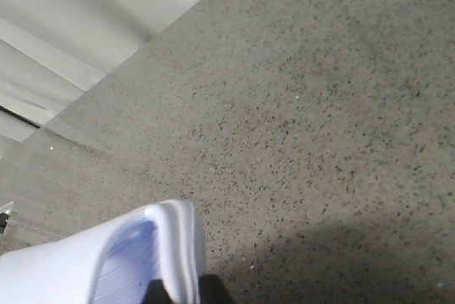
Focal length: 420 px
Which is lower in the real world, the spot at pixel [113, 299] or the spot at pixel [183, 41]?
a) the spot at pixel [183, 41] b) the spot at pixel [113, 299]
a
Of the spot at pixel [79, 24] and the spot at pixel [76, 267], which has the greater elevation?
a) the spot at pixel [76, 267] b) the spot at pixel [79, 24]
a
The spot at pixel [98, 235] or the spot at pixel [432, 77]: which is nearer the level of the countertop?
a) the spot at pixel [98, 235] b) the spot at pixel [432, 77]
b
